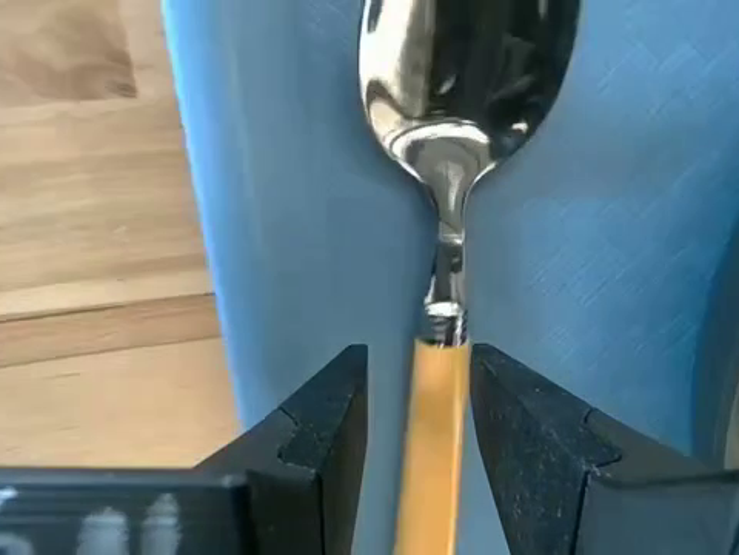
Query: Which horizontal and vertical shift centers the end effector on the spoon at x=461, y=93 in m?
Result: 0.006 m right, then 0.057 m up
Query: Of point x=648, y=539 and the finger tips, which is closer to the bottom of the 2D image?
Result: point x=648, y=539
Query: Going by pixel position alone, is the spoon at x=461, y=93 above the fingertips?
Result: yes
